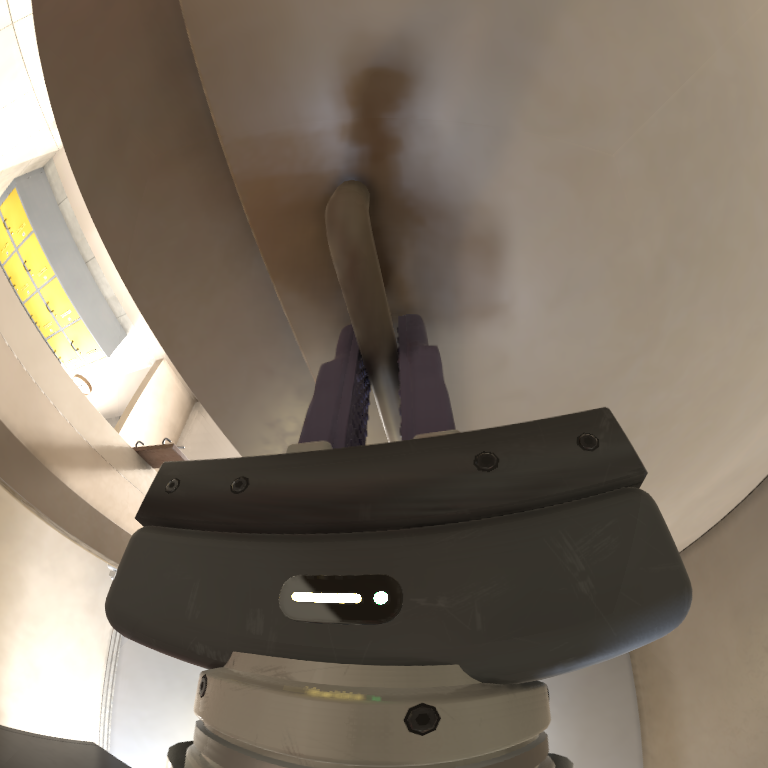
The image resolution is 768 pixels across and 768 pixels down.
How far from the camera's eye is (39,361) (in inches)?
21.15

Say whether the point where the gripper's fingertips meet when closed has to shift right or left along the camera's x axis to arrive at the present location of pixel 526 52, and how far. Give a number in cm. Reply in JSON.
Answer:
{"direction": "right", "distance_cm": 5.2}

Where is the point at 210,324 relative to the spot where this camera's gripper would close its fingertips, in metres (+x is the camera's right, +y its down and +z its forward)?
(-0.116, -0.019, 0.052)

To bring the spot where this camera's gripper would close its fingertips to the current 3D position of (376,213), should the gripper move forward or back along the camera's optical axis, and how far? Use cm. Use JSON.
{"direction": "back", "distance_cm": 2.8}

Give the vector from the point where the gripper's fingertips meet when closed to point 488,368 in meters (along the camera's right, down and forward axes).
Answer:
(0.057, 0.012, 0.028)

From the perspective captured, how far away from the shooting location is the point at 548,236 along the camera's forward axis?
127 mm

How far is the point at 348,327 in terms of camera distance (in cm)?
14.3

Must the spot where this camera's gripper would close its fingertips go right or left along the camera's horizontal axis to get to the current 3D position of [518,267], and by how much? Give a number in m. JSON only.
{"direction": "right", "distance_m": 0.060}

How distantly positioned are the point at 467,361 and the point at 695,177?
16.5 centimetres

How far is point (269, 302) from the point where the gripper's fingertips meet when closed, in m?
0.09

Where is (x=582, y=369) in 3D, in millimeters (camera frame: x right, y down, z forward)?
(120, -9, 181)

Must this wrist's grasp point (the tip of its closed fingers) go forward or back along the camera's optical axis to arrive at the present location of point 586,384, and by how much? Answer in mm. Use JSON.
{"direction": "forward", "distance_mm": 38}

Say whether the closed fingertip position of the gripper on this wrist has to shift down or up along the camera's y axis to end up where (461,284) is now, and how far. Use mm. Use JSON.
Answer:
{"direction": "up", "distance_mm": 24}

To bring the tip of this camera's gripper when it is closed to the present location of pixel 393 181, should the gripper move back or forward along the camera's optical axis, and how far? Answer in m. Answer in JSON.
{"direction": "back", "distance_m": 0.037}

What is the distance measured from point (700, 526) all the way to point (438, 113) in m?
1.05

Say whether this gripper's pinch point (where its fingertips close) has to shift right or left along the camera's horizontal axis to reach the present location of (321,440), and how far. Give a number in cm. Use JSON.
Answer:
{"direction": "left", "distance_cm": 1.7}

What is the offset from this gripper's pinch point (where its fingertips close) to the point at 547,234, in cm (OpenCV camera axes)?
(7.1, -4.5, -2.5)

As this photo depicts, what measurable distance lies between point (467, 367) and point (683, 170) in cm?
16.1

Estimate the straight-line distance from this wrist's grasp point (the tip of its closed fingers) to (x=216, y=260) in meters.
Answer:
0.11

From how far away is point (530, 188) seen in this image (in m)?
0.11
